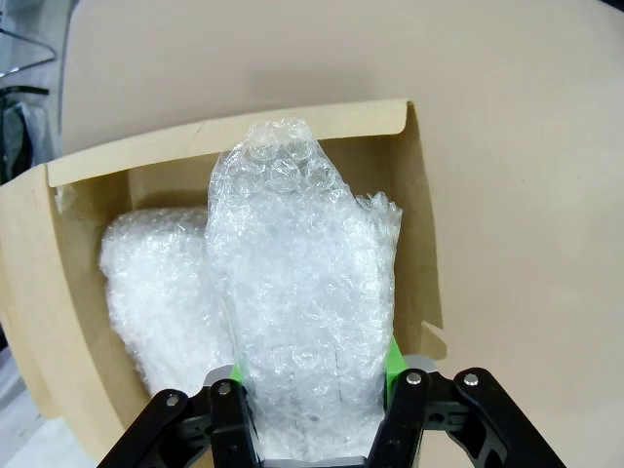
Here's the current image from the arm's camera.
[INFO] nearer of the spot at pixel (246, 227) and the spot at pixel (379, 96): spot at pixel (246, 227)
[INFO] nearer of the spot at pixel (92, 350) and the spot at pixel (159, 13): spot at pixel (92, 350)
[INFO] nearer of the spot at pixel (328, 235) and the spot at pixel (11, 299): spot at pixel (328, 235)
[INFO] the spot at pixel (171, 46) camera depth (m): 0.21
